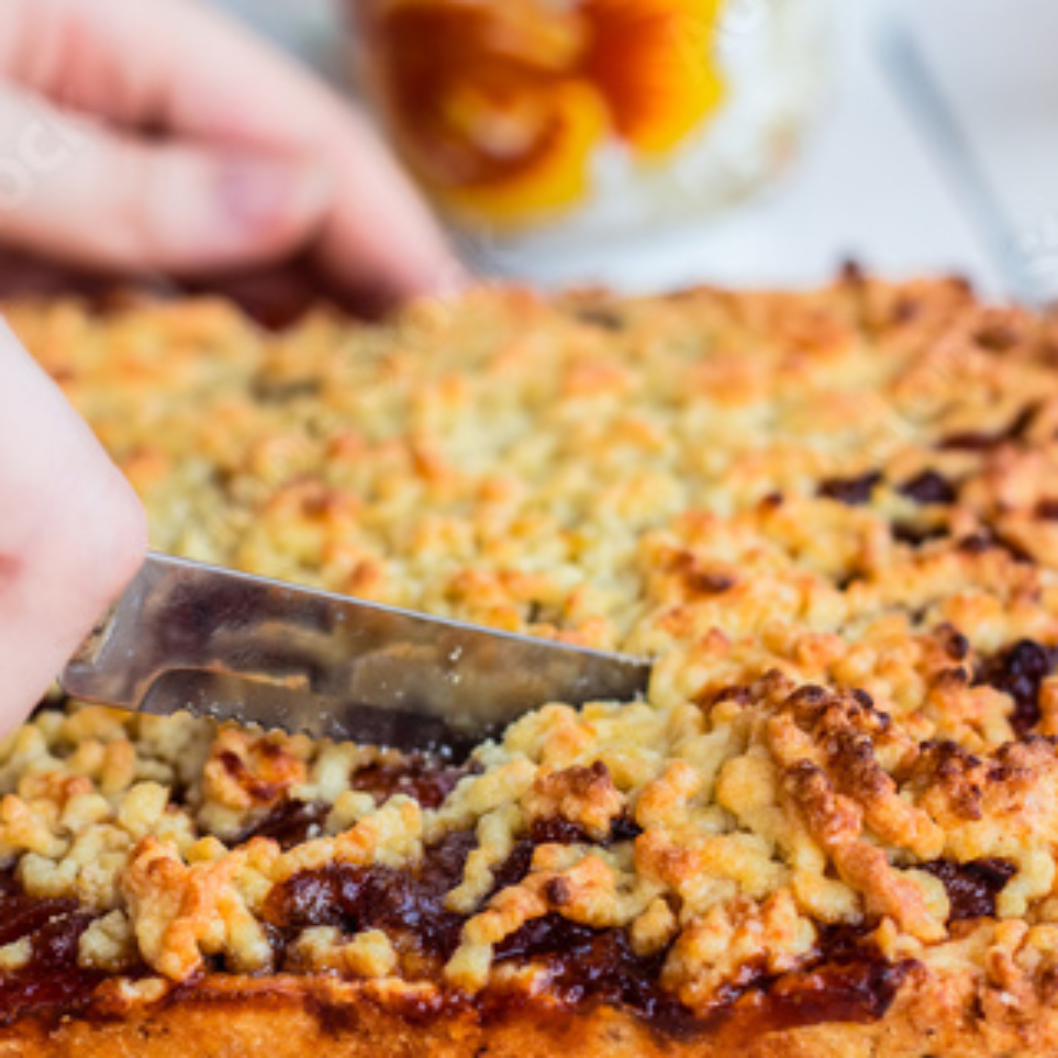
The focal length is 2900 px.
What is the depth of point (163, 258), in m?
0.567
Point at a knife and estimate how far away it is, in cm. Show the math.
Pixel: (327, 660)
Endpoints: (90, 641), (637, 693)
Apparent size = √((637 − 90)² + (693 − 641)²) = 549 px
Physical size ≈ 7.8 cm
Depth = focal length × physical size ÷ apparent size = 2900 × 7.8 ÷ 549 = 41.2 cm
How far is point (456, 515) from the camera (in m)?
0.463
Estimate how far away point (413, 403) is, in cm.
49.2
